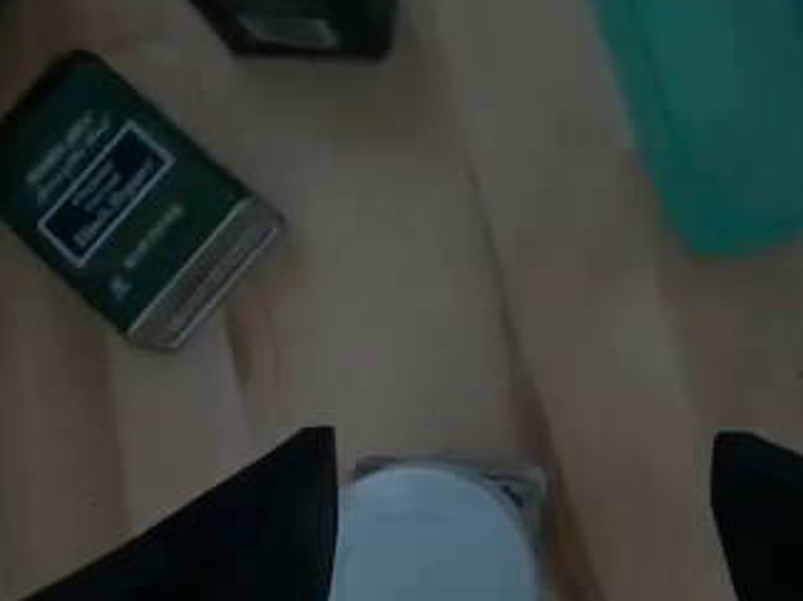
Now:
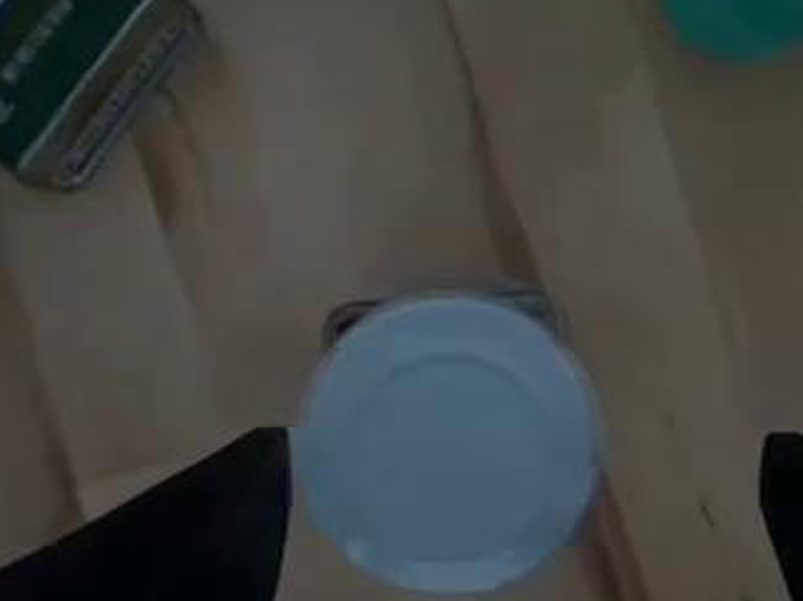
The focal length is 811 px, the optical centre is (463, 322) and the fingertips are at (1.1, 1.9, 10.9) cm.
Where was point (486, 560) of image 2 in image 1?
out of view
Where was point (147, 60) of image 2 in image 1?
[238, 253]
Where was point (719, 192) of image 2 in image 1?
[717, 370]
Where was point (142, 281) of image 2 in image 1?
[217, 429]
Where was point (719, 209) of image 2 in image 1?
[717, 385]
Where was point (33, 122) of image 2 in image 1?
[142, 298]
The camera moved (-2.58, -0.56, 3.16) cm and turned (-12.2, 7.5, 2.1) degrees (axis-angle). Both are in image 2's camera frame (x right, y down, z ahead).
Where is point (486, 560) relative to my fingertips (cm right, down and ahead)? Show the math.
In image 1: out of view, so can't triangulate
Estimated depth ≈ 12.0 cm
Right of the camera = (x − centre x) × depth / focal length = (486 − 463) × 12.0 / 811 = 0.3 cm
Down from the camera = (y − centre y) × depth / focal length = (560 − 322) × 12.0 / 811 = 3.5 cm
Offset = (right, down, depth) − fingertips = (0.3, 3.5, 12.0) − (1.1, 1.9, 10.9) = (-0.8, 1.6, 1.1) cm
Is that point where the fingertips would close? no
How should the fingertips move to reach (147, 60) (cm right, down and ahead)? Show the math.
In image 1: (238, 253)
Lens distortion: small
Without the rotation = (238, 253) rotated by (12.2, -7.5, -2.1) degrees = (100, 76)
Parallax in x = 100 − 147 = -47 px
Pixels from centre = 100 − 463 = -363 px
Depth = (focal length × move right − pixels from centre × move ahead) / parallax = (811 × (-2.58) − (-363) × 3.16) / (-47) = (-2092.38 − (-1147.08)) / (-47) = -945.3 / (-47) = 20.1 cm
Right of the camera = (x − centre x) × depth / focal length = (147 − 463) × 20.1 / 811 = -7.8 cm
Down from the camera = (y − centre y) × depth / focal length = (60 − 322) × 20.1 / 811 = -6.5 cm
Offset = (right, down, depth) − fingertips = (-7.8, -6.5, 20.1) − (1.1, 1.9, 10.9) = (-8.9, -8.4, 9.2) cm
Is that point where the fingertips would close? no
